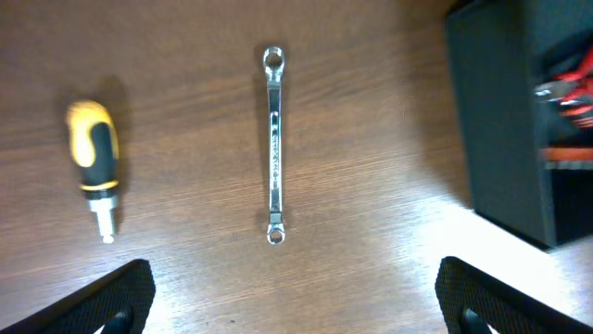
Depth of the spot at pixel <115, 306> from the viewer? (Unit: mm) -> It's 76mm away.
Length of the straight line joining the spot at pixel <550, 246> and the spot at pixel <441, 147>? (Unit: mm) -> ~110mm
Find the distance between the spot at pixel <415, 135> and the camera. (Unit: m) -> Its depth is about 0.271m.
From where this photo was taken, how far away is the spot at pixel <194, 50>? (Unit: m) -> Approximately 0.241m.
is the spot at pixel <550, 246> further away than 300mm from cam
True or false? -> False.
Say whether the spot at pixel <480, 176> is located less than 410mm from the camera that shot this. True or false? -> True.
